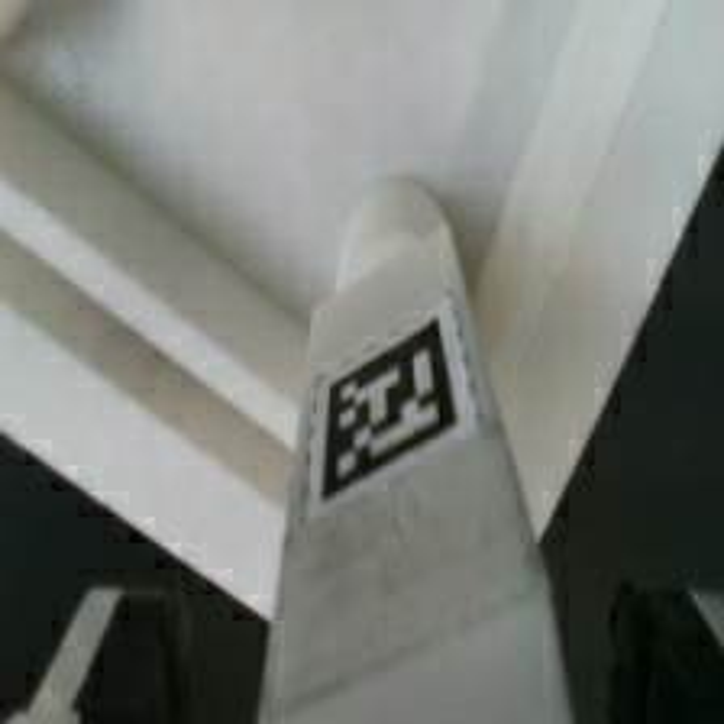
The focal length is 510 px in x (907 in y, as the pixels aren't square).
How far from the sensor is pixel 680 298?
14.4cm

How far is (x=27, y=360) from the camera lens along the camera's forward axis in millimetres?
122

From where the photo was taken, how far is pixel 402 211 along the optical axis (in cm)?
12.5

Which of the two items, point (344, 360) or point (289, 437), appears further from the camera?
point (289, 437)

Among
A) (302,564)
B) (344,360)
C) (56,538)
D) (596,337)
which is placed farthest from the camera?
(56,538)

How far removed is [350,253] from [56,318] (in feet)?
0.23

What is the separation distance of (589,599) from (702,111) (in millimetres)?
99

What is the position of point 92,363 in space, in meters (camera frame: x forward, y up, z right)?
(0.123, -0.001, -0.066)

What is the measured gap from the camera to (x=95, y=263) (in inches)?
4.47

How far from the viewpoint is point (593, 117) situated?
0.346 feet

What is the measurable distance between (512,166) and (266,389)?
7.1 cm

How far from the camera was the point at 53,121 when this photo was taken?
0.13 meters

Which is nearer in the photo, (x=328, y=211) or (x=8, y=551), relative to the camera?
(x=328, y=211)

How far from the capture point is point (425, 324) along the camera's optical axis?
0.282ft

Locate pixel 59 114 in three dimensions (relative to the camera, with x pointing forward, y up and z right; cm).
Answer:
(13.0, 3.5, -7.8)

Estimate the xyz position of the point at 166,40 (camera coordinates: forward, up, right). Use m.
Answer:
(0.127, 0.044, -0.050)

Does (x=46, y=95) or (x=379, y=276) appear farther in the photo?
(x=46, y=95)

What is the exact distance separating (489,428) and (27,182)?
107 millimetres

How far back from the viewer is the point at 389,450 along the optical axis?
7.1 centimetres

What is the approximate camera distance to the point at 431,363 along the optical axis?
79 millimetres

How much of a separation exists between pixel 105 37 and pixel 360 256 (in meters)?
0.07

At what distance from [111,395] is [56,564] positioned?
6.9 cm

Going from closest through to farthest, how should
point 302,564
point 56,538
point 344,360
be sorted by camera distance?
point 302,564 < point 344,360 < point 56,538
